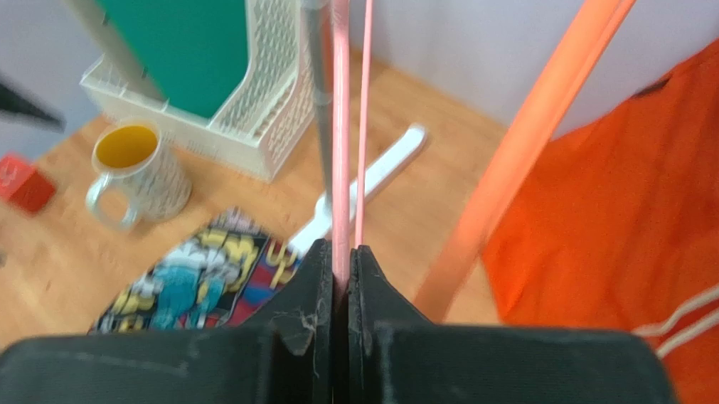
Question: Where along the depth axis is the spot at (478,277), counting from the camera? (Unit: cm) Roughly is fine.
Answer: about 59 centimetres

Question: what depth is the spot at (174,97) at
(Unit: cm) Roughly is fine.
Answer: about 63 centimetres

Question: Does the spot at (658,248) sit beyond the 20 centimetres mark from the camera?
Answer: yep

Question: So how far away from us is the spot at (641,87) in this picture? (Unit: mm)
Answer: about 522 millimetres

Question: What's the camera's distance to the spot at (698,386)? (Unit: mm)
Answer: about 291 millimetres

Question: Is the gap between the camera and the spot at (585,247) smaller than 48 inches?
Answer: yep

